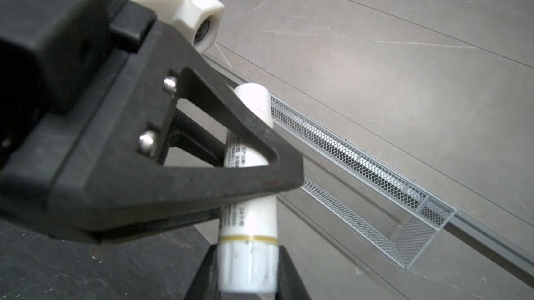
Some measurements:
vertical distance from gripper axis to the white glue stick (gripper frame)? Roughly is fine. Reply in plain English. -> From the hand camera's perspective, the white glue stick is offset from the gripper centerline by 2 centimetres up.
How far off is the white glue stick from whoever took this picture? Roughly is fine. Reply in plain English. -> The distance between the camera and the white glue stick comes out to 8 centimetres.
